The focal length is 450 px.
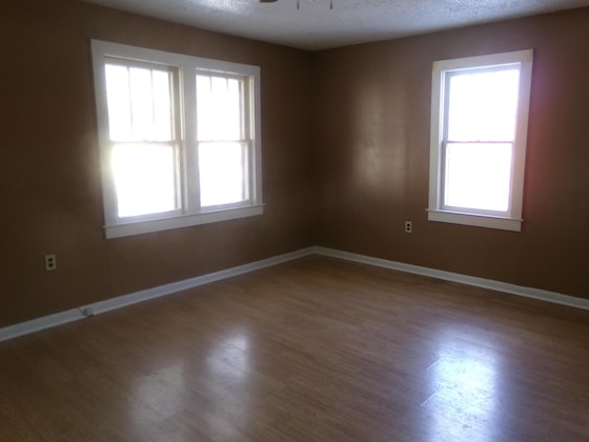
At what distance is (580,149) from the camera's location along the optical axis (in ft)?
12.3

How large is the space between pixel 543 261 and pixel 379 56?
272 centimetres

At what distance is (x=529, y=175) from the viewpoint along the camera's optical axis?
4034mm

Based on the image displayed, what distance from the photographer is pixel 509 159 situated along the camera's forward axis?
4173 millimetres

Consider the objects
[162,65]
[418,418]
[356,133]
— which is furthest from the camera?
[356,133]

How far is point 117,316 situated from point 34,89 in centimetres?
189

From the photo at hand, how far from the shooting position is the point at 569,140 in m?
3.78

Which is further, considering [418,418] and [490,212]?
[490,212]

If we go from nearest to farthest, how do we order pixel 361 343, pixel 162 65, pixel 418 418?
pixel 418 418 → pixel 361 343 → pixel 162 65

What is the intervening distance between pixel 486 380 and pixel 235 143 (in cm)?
336

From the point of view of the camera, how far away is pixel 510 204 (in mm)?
4182

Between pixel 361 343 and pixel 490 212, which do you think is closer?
pixel 361 343

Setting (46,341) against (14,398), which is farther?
(46,341)

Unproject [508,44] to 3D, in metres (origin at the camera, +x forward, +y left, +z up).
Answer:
(4.00, -1.94, 1.60)

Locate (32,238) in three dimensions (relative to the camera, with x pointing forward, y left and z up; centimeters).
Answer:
(351, 200, -13)

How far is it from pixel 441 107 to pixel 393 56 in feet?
2.65

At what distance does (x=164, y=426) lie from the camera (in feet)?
7.81

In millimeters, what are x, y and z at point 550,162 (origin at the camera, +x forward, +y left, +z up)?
(3907, -2272, 518)

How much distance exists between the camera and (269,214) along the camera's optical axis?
532 cm

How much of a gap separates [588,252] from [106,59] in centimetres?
439

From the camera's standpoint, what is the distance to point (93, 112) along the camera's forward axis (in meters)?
3.71

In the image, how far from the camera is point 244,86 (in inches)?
194

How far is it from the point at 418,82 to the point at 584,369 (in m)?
3.07
